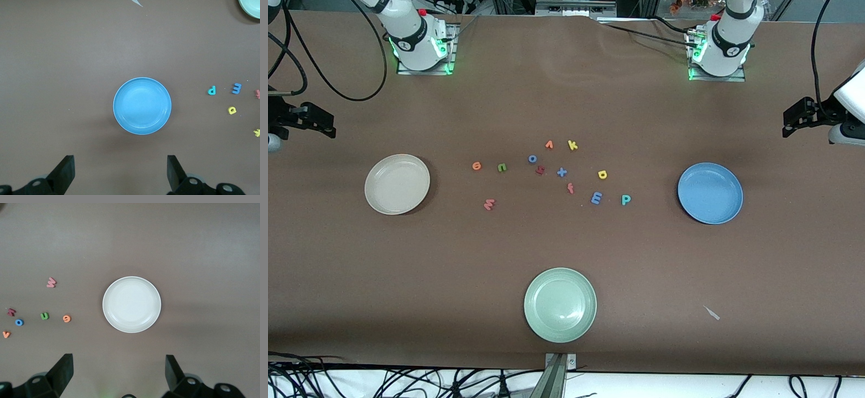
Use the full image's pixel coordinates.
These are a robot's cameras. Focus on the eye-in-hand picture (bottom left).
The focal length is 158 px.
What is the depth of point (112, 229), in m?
0.505
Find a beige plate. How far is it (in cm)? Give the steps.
Pixel: (131, 304)
Edges: (102, 304), (161, 304)
Size in pixels = 161 - 102 = 59 px
Physical size ≈ 20.0 cm
Depth = focal length × physical size / size in pixels = 158 × 20.0 / 59 = 53.6 cm
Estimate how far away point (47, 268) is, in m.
0.532
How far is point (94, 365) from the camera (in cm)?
61.5
